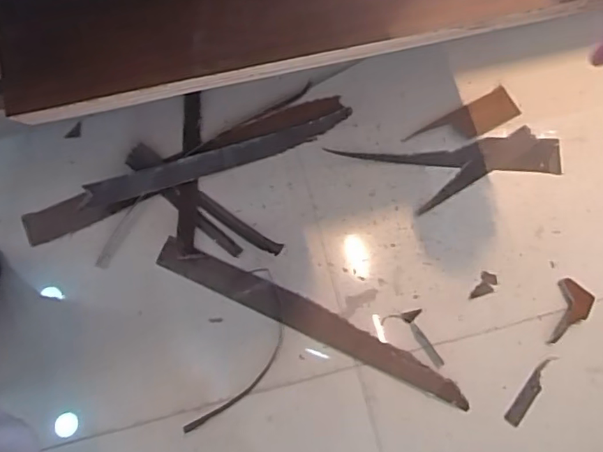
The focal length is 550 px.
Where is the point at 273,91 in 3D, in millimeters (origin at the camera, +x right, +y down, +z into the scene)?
(-37, -181, 743)

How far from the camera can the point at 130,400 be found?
639 mm

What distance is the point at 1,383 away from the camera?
2.116ft

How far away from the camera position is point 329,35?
1.325 feet

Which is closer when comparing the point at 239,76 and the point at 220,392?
the point at 239,76

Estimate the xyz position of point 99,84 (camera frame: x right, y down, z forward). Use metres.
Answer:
(-0.143, -0.100, 0.390)

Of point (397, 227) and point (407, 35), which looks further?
point (397, 227)

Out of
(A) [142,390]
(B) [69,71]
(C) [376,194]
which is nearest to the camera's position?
(B) [69,71]

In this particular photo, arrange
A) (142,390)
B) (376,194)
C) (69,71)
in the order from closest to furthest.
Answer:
(69,71)
(142,390)
(376,194)

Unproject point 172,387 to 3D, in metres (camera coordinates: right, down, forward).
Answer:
(-0.151, 0.190, 0.650)

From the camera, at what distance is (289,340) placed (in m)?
0.668

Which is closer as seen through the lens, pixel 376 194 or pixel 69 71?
pixel 69 71

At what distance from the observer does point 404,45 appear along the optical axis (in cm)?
41.7

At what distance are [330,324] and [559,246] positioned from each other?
310 mm

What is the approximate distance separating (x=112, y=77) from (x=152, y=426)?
0.410 m

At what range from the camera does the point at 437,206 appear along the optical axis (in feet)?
2.357

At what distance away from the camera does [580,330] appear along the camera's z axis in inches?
26.67

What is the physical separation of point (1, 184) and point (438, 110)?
58.8 cm

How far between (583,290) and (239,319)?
0.428 metres

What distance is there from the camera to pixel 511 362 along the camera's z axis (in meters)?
0.665

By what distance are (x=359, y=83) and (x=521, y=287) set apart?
34.3cm

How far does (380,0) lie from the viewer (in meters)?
0.405

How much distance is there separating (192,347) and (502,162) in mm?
467
